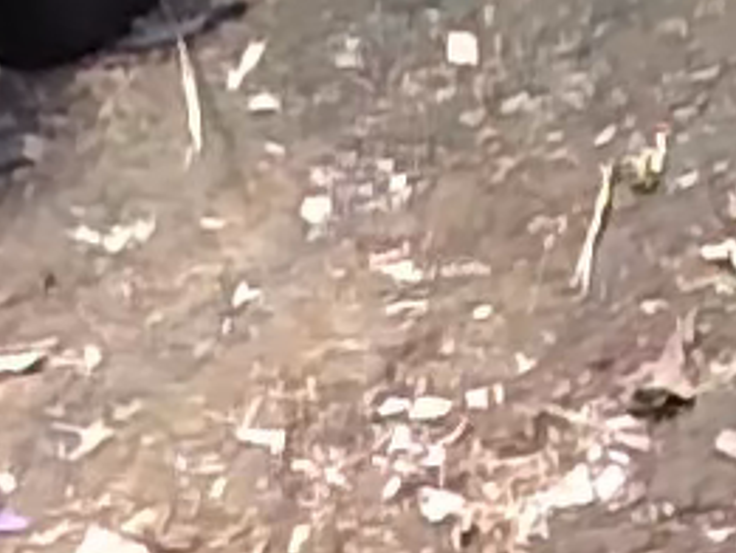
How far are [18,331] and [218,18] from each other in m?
0.248

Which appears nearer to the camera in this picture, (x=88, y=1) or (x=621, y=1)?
(x=621, y=1)

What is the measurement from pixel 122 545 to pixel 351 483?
96mm

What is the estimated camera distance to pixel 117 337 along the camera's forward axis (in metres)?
0.798

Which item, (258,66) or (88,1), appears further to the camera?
(88,1)

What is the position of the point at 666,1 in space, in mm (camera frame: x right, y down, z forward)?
(160, -147, 889)

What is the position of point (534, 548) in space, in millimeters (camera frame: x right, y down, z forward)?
(65, 107, 646)

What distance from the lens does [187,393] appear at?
2.479 feet

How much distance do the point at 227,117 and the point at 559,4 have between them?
189 mm

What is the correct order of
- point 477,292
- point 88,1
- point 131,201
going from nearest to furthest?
point 477,292 → point 131,201 → point 88,1

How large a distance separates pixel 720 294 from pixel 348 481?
182 mm

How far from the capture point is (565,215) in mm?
784

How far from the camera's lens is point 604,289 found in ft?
2.423

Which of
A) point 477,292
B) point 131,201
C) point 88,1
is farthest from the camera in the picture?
point 88,1

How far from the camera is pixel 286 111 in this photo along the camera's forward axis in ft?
2.944

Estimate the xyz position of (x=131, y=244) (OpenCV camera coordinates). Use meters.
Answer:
(-0.115, -0.015, 0.843)

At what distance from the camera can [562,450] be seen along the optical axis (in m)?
0.679

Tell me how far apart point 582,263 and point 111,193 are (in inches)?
10.62

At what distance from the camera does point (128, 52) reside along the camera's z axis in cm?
96.1

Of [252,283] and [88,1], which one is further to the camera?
[88,1]

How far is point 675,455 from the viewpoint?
65.8 cm

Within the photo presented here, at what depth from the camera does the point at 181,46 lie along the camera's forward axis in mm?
930

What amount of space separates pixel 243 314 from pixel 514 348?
0.135m
